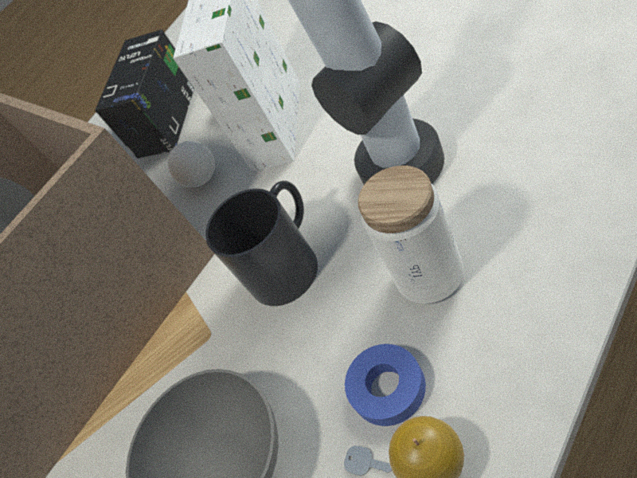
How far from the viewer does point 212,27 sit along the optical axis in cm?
67.9

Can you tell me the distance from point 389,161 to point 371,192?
14.8cm

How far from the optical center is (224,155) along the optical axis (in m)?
0.861

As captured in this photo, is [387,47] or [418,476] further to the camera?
[387,47]

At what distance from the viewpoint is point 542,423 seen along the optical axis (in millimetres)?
510

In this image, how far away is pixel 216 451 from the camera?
0.601 metres

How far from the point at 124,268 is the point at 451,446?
1.252 feet

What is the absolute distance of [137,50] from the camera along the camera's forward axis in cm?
90.9

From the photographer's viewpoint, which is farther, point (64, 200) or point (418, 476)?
point (64, 200)

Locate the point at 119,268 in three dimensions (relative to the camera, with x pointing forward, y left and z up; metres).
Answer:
(0.658, 0.210, -0.031)

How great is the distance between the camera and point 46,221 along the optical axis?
1.898 ft

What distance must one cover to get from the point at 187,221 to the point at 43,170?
253mm

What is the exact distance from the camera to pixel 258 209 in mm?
674

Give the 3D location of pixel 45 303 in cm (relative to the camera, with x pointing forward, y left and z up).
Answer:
(60.3, 26.5, -6.2)

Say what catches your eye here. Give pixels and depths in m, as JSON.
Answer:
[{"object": "key", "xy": [363, 461], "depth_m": 0.543}, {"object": "box", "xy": [146, 95], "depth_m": 0.860}, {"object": "mug", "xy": [275, 257], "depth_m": 0.620}]

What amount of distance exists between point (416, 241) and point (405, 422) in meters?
0.149

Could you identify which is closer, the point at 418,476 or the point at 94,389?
the point at 418,476

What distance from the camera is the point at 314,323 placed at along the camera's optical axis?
0.648 metres
